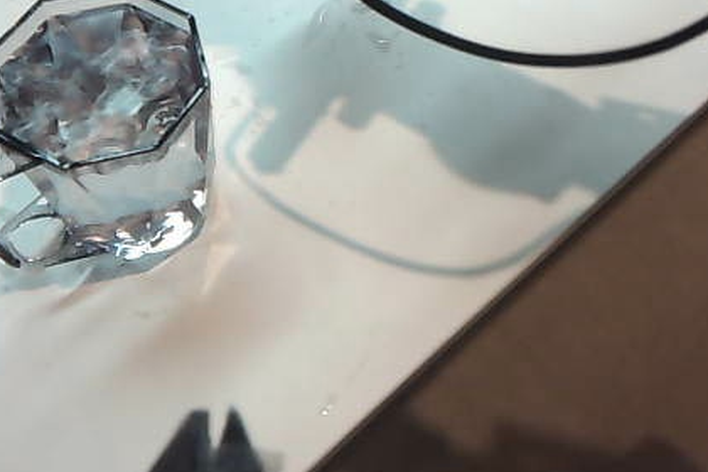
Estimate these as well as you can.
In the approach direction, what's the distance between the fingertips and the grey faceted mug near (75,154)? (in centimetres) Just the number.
17.2
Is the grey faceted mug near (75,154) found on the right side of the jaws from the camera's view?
nope
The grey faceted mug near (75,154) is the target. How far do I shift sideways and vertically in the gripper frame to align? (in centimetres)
left 6.9, then down 6.0
